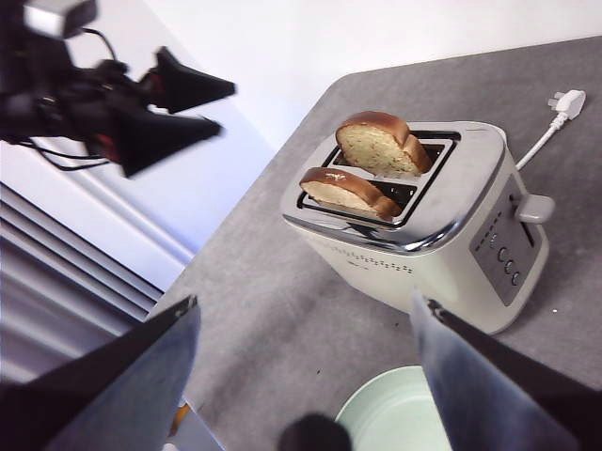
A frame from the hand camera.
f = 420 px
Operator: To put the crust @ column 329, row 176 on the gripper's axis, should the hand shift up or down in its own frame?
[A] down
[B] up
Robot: A
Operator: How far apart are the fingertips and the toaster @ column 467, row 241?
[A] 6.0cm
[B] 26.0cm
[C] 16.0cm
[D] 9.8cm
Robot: B
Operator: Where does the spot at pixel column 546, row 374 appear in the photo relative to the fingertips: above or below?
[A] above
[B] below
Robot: B
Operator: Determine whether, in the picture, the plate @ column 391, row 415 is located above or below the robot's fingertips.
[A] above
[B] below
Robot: B
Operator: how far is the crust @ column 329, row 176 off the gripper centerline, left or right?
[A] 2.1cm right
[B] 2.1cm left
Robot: A
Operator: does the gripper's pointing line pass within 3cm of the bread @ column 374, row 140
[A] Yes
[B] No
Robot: B
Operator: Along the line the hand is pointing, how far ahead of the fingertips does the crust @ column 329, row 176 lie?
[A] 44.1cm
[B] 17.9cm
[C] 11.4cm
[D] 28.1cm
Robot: D
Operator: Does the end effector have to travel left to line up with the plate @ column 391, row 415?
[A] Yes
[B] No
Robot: B
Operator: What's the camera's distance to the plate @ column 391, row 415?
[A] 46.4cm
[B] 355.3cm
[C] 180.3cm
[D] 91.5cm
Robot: A
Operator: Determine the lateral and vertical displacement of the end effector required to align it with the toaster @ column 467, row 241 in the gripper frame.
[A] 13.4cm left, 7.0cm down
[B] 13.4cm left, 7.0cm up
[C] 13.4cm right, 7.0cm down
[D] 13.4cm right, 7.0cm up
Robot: C
